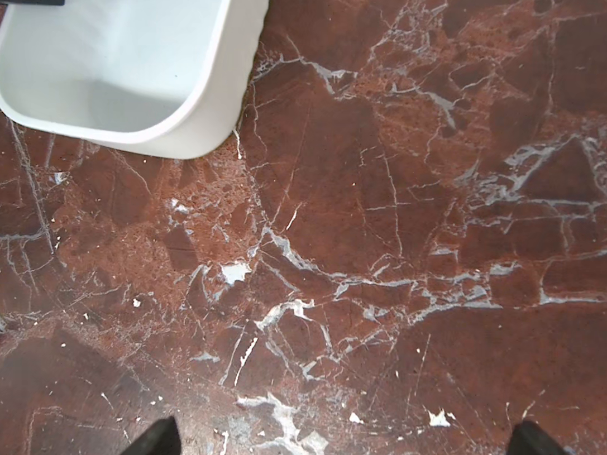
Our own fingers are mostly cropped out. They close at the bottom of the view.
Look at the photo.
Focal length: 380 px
**Question:** Please report the left/right offset of the white tub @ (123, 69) from the gripper. No need to be exact.
**Answer:** Left 0.18 metres

**Question:** Determine the vertical component, in the gripper camera image, of the white tub's offset from the gripper's pointing line. No need to be exact.
**Answer:** Up 0.05 metres

**Question:** What is the remaining forward travel for the fingers to reach the white tub? No need to be exact.
**Answer:** 0.27 metres

